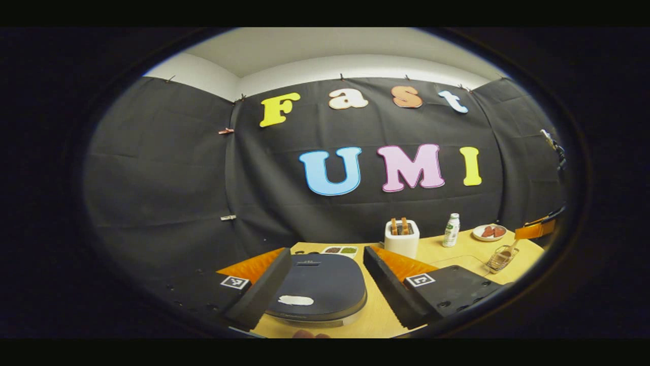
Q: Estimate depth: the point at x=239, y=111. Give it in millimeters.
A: 986 mm
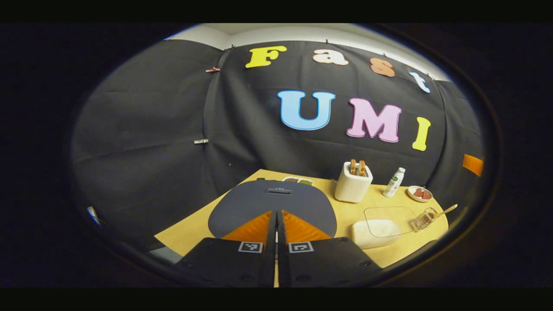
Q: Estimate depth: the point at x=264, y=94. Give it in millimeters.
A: 765 mm
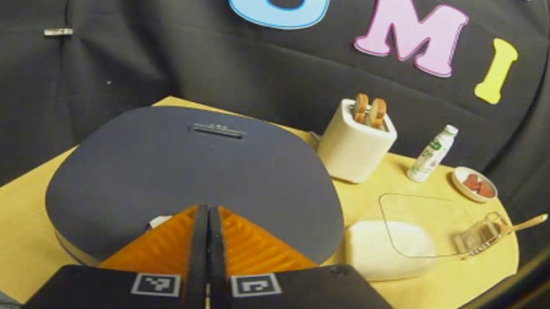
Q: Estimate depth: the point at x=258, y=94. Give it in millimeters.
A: 812 mm
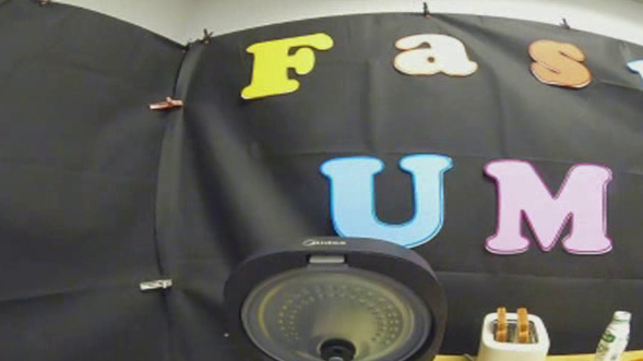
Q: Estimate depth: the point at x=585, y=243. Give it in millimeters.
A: 679 mm
